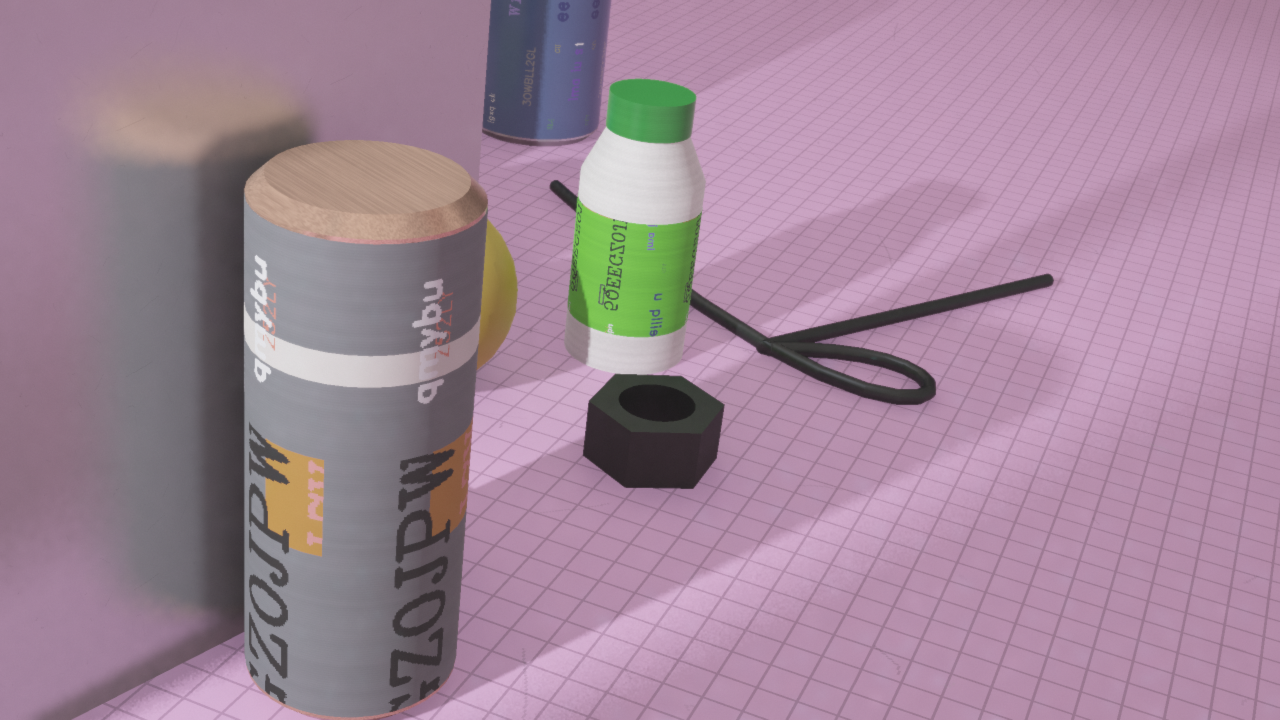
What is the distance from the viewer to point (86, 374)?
35.2 cm

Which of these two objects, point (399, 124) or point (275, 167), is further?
point (399, 124)

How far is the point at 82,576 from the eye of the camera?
0.373 meters

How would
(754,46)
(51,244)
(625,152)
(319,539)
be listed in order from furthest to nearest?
(754,46) → (625,152) → (319,539) → (51,244)

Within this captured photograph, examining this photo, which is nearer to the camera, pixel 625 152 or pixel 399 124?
pixel 399 124

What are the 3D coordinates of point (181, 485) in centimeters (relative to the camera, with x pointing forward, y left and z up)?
(38.7, 10.9, -3.0)

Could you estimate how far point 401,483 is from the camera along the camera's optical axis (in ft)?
1.195

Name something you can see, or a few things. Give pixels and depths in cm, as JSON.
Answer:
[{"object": "can", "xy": [358, 422], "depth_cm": 35.4}]

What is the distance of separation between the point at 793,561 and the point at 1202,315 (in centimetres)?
29.0

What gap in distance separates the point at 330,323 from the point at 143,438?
0.062 meters

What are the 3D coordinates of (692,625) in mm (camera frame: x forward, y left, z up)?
(447, -14, -73)

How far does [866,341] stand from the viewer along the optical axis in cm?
62.5

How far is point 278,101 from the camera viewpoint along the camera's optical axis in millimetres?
367

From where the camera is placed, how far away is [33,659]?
1.214 feet

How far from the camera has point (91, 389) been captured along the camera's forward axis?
35.5cm

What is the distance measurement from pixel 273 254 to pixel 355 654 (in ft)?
0.330

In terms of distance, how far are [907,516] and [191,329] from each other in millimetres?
241

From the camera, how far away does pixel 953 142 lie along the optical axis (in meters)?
0.858
